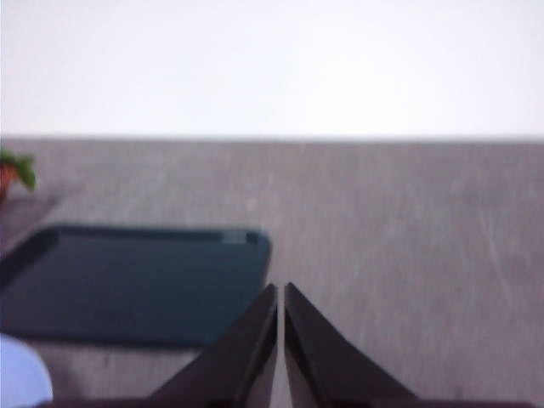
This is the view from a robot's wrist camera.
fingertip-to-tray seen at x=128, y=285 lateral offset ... 14.0 centimetres to the left
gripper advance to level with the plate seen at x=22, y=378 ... 9.8 centimetres
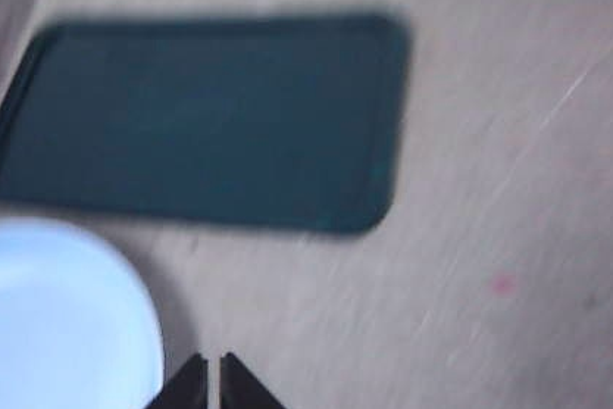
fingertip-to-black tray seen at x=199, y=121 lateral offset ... 0.7 centimetres to the left
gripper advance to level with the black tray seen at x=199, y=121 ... 30.4 centimetres
